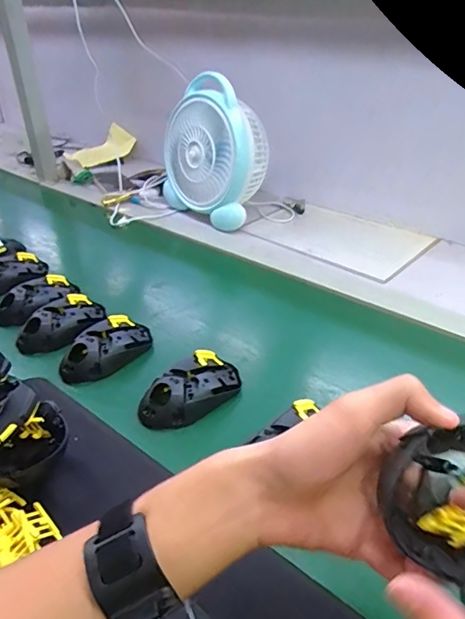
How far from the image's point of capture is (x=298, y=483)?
24.0 centimetres

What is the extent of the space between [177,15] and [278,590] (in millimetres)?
1152

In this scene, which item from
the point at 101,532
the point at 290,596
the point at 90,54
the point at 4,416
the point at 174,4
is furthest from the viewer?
the point at 90,54

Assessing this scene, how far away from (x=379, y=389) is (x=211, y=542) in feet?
0.410

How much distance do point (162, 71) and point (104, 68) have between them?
0.263 m

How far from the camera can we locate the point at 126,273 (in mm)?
1343

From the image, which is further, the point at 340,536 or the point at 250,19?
the point at 250,19

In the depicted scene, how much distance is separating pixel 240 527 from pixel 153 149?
125.3 cm

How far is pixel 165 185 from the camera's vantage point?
3.189 feet

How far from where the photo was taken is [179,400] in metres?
0.470

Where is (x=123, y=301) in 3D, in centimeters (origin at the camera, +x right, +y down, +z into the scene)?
(-33.6, -2.6, 140.6)

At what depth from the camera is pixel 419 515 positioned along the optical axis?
260mm

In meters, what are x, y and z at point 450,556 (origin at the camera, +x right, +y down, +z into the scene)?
(0.108, 0.123, 0.227)

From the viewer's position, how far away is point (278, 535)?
0.256 metres

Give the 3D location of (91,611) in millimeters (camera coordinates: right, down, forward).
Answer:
(-74, 159, 240)

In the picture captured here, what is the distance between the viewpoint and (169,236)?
0.977m

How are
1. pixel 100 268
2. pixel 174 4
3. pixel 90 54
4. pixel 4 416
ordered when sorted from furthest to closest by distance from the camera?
pixel 100 268 > pixel 90 54 > pixel 174 4 > pixel 4 416

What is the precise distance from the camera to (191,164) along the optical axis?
87.7 centimetres

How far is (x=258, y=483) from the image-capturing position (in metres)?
0.253

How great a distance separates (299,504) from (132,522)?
0.305 ft

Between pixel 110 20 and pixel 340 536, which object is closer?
pixel 340 536

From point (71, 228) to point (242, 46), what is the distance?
657mm
